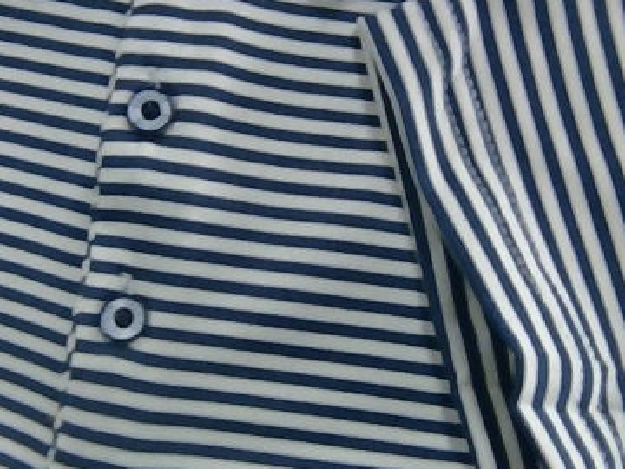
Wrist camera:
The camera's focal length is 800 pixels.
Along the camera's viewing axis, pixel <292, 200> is 7.4 inches out.
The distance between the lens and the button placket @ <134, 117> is 7.5 inches.
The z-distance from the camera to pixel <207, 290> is 7.3 inches.
